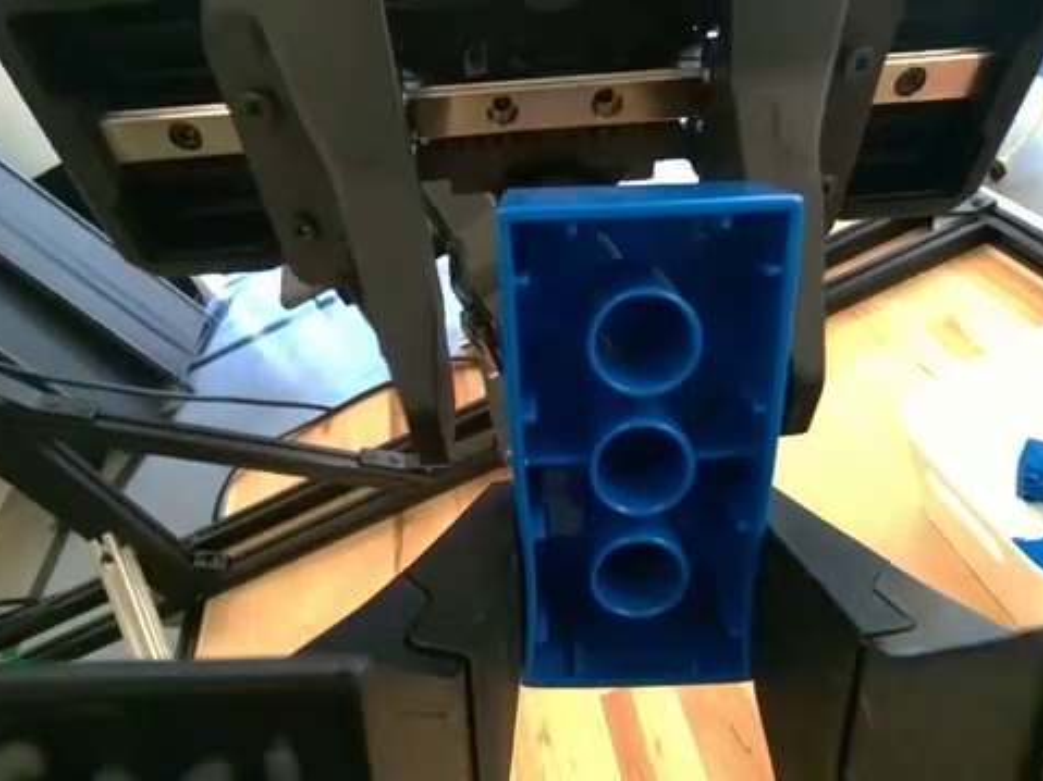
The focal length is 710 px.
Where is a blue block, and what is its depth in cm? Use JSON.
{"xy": [647, 484], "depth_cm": 9.0}
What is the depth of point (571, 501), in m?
0.094
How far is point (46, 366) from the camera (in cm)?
246.3
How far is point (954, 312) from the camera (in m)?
0.531
